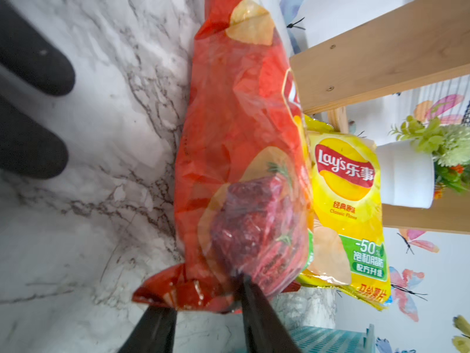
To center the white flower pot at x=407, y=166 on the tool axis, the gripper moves 34.6 cm right and 4.7 cm down.
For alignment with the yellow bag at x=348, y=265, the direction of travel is right.
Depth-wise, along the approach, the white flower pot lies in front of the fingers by 25.5 cm.
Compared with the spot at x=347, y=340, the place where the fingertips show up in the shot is higher.
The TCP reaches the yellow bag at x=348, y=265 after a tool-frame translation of 14.0 cm right, 7.4 cm down and 7.9 cm forward.
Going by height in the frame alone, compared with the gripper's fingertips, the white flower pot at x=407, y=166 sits higher.
